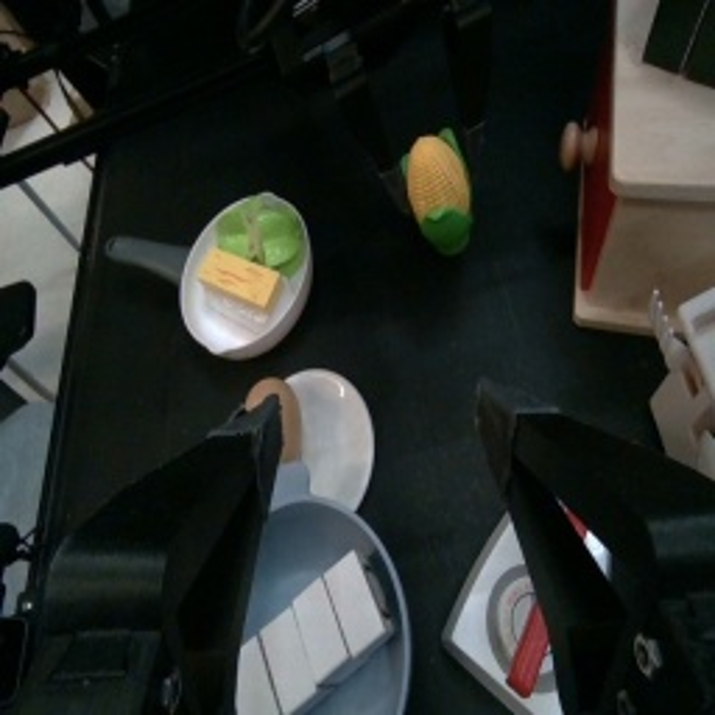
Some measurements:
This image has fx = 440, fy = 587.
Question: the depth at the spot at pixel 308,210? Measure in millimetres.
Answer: Somewhere near 410 millimetres.

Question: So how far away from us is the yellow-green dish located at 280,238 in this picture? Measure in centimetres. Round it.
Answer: Around 36 centimetres.

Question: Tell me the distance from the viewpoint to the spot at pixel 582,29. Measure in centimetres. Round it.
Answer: Close to 42 centimetres.

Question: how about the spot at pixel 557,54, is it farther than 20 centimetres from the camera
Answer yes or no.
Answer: Yes.

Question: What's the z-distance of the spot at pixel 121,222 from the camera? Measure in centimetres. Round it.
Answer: Its depth is about 46 centimetres.

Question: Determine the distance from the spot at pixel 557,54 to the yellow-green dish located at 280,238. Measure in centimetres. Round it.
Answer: Just about 30 centimetres.

